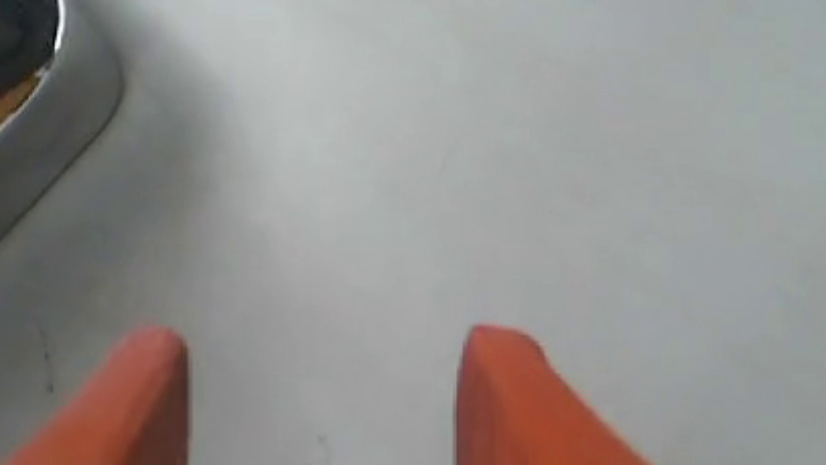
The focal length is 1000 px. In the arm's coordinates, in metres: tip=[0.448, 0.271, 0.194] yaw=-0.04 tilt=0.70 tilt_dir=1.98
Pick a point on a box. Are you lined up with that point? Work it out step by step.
Box: at (37, 165)
Spot straight below the gripper: (553, 408)
Gap right in the picture ≈ -0.188 m
Gap up in the picture ≈ 0.087 m
Picture right, in the arm's axes = (cos(yaw), sin(yaw)) = (cos(-0.04), sin(-0.04)) = (0.999, -0.040)
Picture up, in the arm's axes = (-sin(yaw), cos(yaw)) = (0.040, 0.999)
Move = gap right × picture right + gap up × picture up = -0.188 × (0.999, -0.040) + 0.087 × (0.040, 0.999) = (-0.184, 0.094) m
Goal = tip + move = (0.448, 0.271) + (-0.184, 0.094) = (0.264, 0.365) m
Distance to move = √((-0.184)² + 0.094²) = 0.207 m
Lined up (within 0.02 m)? 0.207 ≥ 0.02, so no
